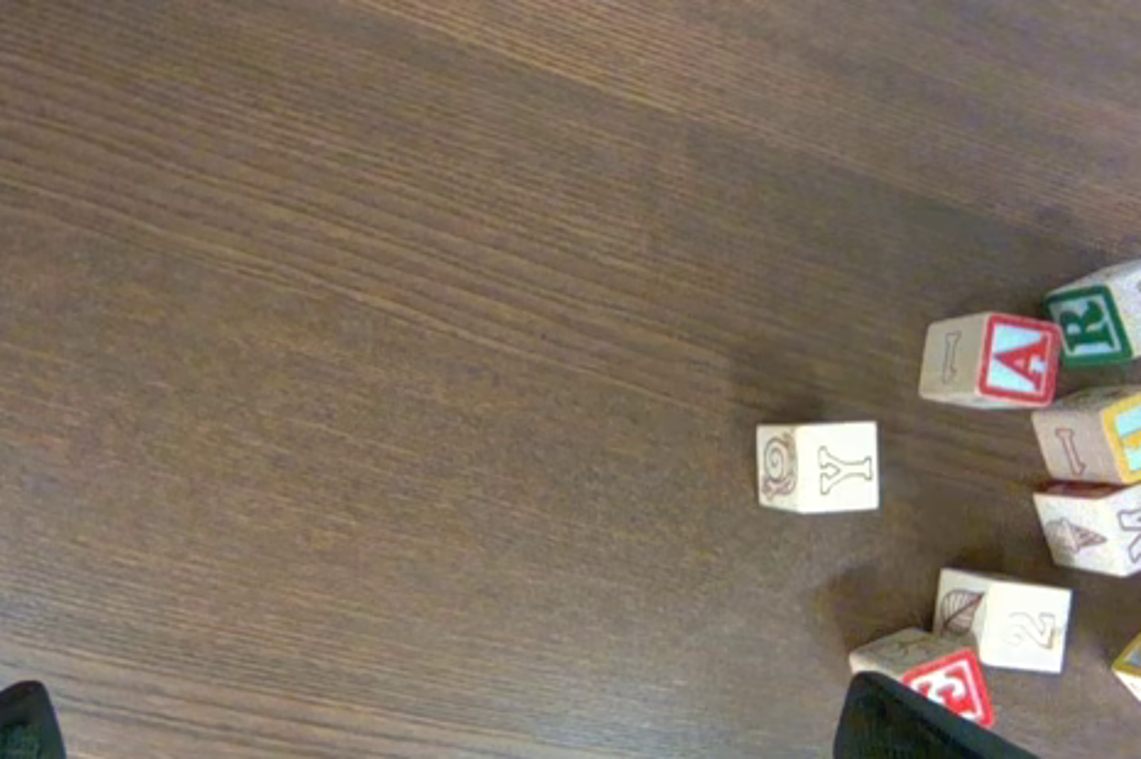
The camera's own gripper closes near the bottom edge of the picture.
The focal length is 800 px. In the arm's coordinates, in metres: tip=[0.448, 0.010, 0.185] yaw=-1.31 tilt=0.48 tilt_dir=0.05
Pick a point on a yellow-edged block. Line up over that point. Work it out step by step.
Yellow-edged block: at (1115, 434)
Going straight down, the gripper lands at: (394, 542)
Error right in the picture ~ 0.259 m
Error up in the picture ~ 0.041 m
Picture right, in the arm's axes = (cos(yaw), sin(yaw)) = (cos(-1.31), sin(-1.31)) = (0.258, -0.966)
Picture up, in the arm's axes = (-sin(yaw), cos(yaw)) = (0.966, 0.258)
Move = error right * picture right + error up * picture up = 0.259 * (0.258, -0.966) + 0.041 * (0.966, 0.258) = (0.106, -0.240) m
Goal = tip + move = (0.448, 0.010) + (0.106, -0.240) = (0.554, -0.230) m
Distance to move = sqrt(0.106**2 + (-0.240)**2) = 0.262 m
Lined up to begin with (within 0.02 m)? 0.262 >= 0.02, so no
